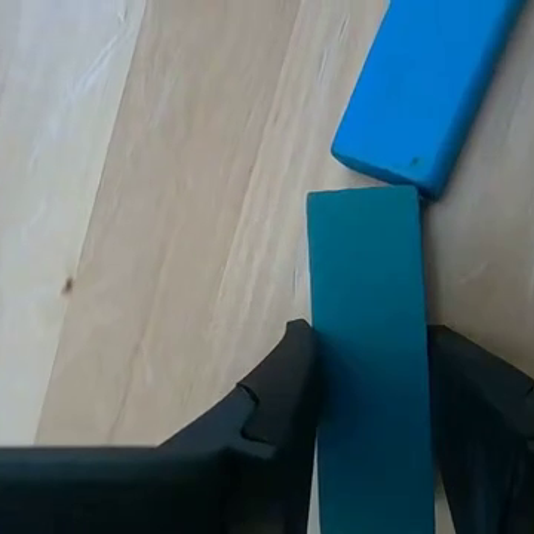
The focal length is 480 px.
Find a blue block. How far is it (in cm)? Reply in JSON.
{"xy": [441, 37], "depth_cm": 9.8}
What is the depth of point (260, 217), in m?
0.124
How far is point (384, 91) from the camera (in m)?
0.101
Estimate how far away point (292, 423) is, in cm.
6.6
